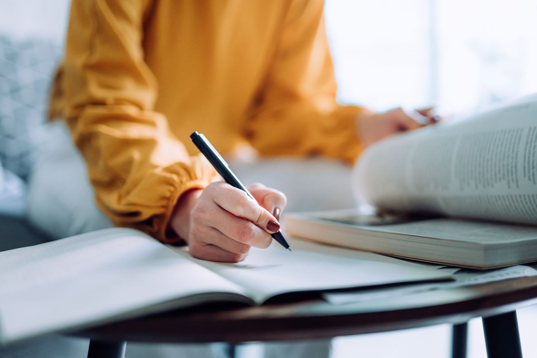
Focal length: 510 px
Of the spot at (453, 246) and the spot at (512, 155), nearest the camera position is the spot at (453, 246).
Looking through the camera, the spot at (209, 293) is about 13 inches away.
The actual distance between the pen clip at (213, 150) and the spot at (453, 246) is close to 8 inches.
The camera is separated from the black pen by 18 inches.
